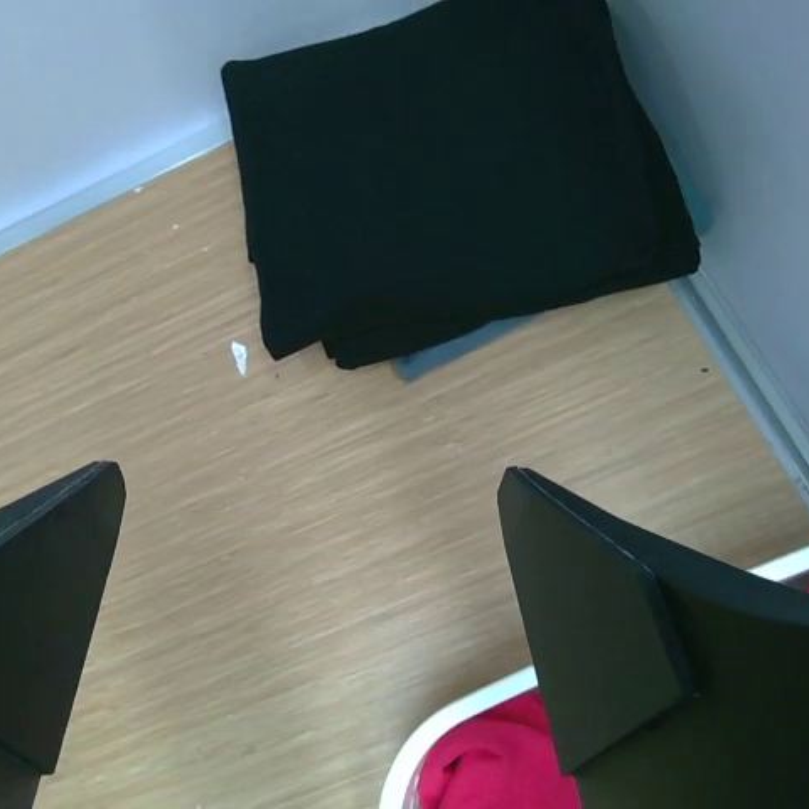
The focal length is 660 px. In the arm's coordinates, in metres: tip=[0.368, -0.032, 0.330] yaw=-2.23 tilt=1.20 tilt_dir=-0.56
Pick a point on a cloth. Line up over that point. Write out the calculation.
Cloth: pixel (455, 169)
Where the gripper would land: (424, 571)
Error right in the picture ≈ 0.038 m
Error up in the picture ≈ 0.240 m
Picture right, in the arm's axes = (cos(yaw), sin(yaw)) = (cos(-2.23), sin(-2.23)) = (-0.612, -0.790)
Picture up, in the arm's axes = (-sin(yaw), cos(yaw)) = (0.790, -0.612)
Move = error right × picture right + error up × picture up = 0.038 × (-0.612, -0.790) + 0.240 × (0.790, -0.612) = (0.166, -0.177) m
Goal = tip + move = (0.368, -0.032) + (0.166, -0.177) = (0.534, -0.209) m
Distance to move = √(0.166² + (-0.177)²) = 0.243 m
Lined up already (within 0.02 m)? 0.243 ≥ 0.02, so no
